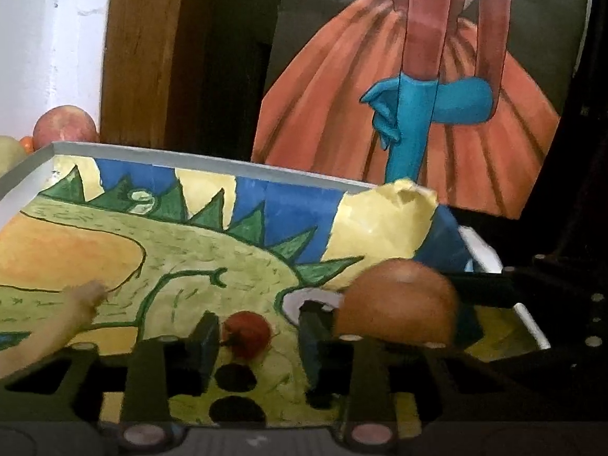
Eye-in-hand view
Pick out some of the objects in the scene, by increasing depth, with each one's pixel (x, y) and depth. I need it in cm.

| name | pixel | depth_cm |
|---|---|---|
| small red fruit | [247, 334] | 18.7 |
| pink apple | [68, 123] | 33.2 |

